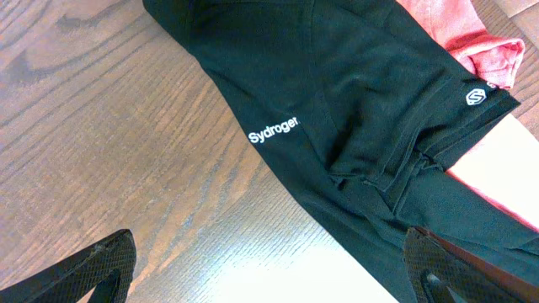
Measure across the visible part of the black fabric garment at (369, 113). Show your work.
Real size ≈ 22.2 cm
Edges: (291, 193), (437, 45)
Apparent size = √((437 − 291)² + (193 − 45)²) = 208 px
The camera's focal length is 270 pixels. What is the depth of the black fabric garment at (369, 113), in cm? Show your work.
Distance from the camera = focal length × real size ÷ apparent size = 270 × 22.2 ÷ 208 = 28.8 cm
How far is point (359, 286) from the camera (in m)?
0.312
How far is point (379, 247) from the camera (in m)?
0.302
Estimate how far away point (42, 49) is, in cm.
30.5
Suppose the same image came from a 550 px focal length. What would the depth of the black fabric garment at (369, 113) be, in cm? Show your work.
Distance from the camera = focal length × real size ÷ apparent size = 550 × 22.2 ÷ 208 = 58.7 cm
